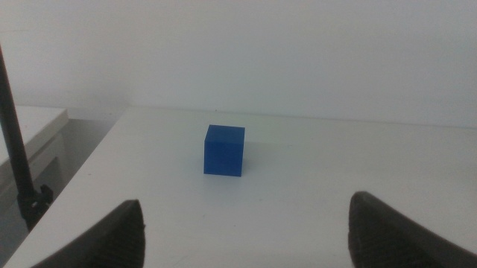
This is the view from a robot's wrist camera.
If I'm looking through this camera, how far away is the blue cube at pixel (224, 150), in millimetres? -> 440 mm
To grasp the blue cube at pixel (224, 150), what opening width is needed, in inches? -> 2.0 in
